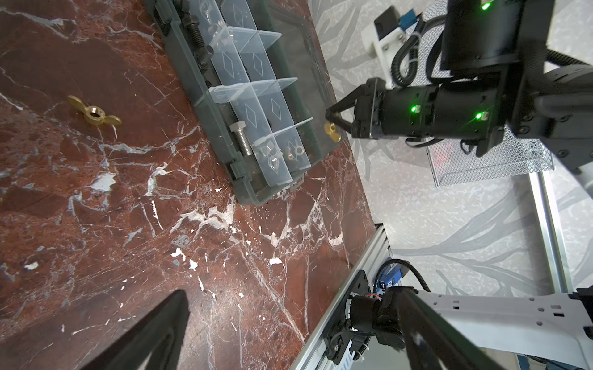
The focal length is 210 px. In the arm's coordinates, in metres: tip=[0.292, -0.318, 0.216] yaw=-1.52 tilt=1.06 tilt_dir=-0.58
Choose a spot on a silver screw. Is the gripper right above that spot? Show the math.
Silver screw: pixel (241, 137)
Going straight down, the gripper lands at: (156, 277)
Offset right in the picture ≈ 0.077 m
Offset up in the picture ≈ 0.183 m
Picture right, in the arm's axes = (cos(yaw), sin(yaw)) = (cos(-1.52), sin(-1.52)) = (0.051, -0.999)
Picture up, in the arm's axes = (-sin(yaw), cos(yaw)) = (0.999, 0.051)
Move = offset right × picture right + offset up × picture up = 0.077 × (0.051, -0.999) + 0.183 × (0.999, 0.051) = (0.187, -0.068) m
New position = tip + move = (0.292, -0.318) + (0.187, -0.068) = (0.479, -0.386) m
Length of the move = √(0.187² + (-0.068)²) = 0.199 m
Lined up (within 0.02 m)? 0.199 ≥ 0.02, so no
